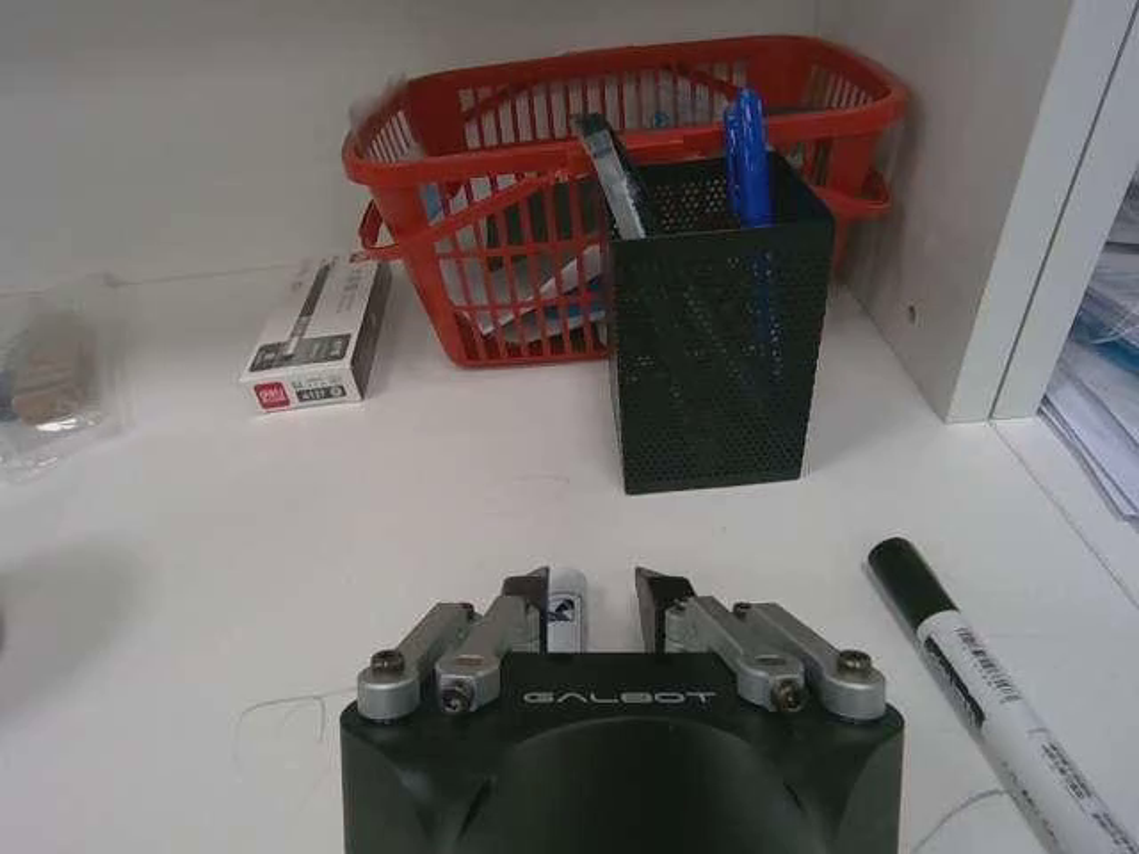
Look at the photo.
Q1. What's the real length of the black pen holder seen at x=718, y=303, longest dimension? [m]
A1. Roughly 0.127 m.

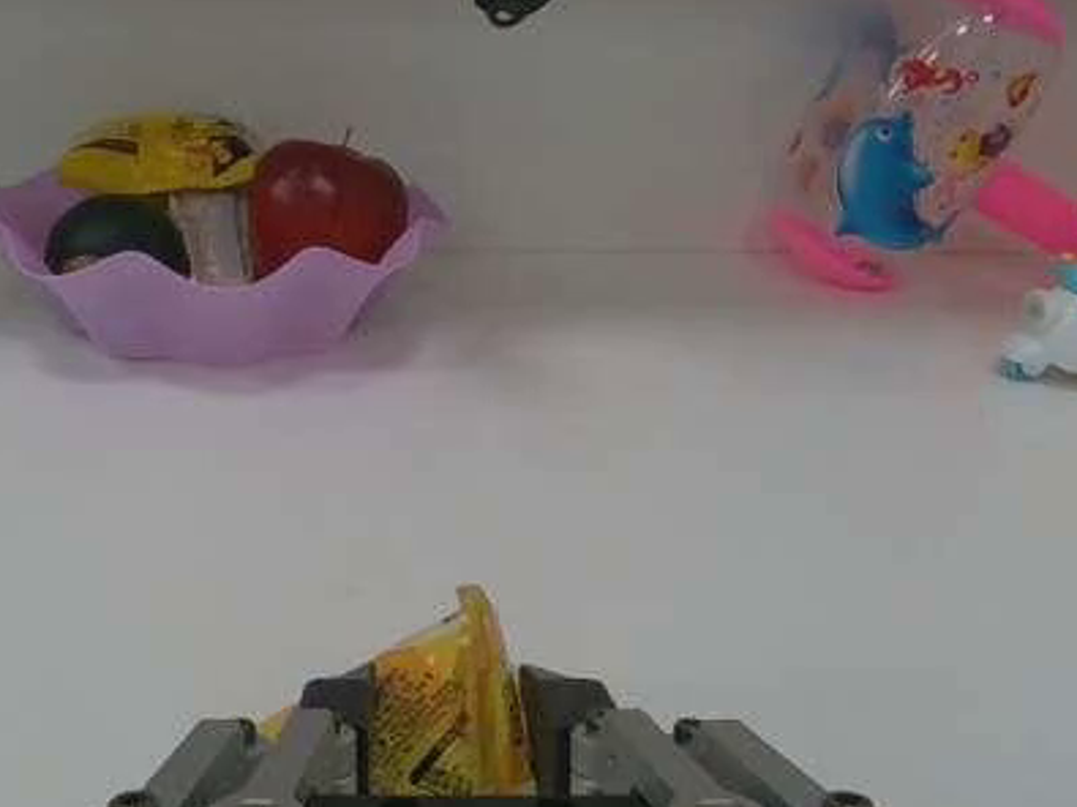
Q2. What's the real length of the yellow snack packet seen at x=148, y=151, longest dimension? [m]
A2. Roughly 0.087 m.

